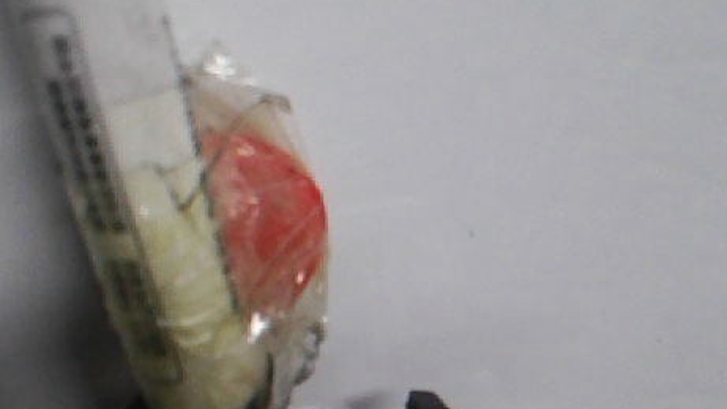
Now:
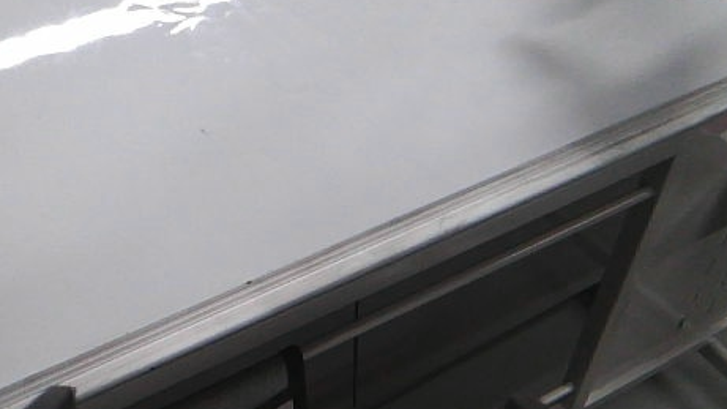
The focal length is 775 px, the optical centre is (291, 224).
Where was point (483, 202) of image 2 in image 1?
out of view
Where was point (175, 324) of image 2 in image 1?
out of view
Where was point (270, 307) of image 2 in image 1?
out of view
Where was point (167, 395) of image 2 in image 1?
out of view
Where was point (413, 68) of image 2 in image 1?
out of view
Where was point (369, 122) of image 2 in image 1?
out of view
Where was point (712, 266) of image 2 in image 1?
out of view
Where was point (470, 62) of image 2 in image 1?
out of view
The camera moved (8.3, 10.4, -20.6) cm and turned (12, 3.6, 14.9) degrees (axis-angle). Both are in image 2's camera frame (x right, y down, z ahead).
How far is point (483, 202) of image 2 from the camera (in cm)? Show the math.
Match in image 1: out of view, so can't triangulate
Depth by eye ~ 40.4 cm
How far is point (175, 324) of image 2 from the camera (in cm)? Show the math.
Match in image 1: out of view, so can't triangulate
Depth by eye ~ 35.4 cm
